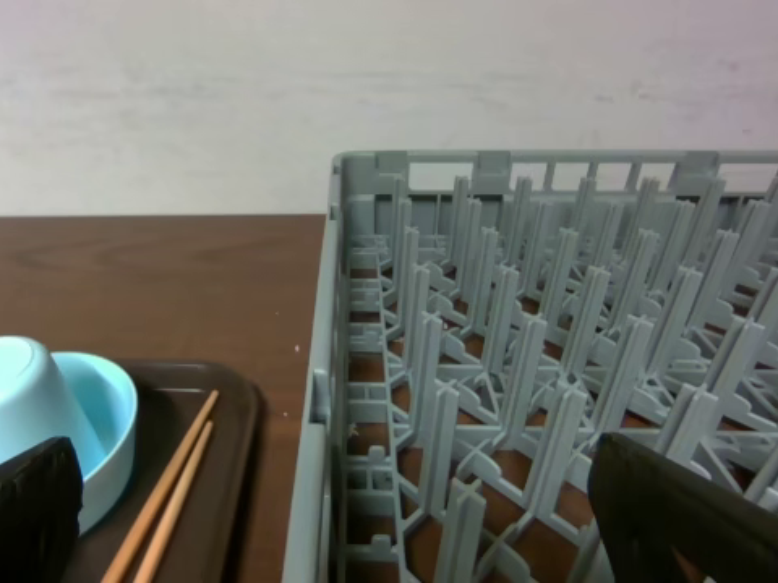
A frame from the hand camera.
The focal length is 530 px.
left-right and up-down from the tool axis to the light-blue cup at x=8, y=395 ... 143 millimetres to the left, then 71 millimetres down
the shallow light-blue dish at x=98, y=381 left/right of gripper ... Left
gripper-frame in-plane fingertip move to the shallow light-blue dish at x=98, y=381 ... 134 millimetres to the left, then 107 millimetres down
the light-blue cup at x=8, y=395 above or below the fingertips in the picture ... Above
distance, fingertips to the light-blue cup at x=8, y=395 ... 201 millimetres
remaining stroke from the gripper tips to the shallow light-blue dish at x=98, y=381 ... 187 millimetres
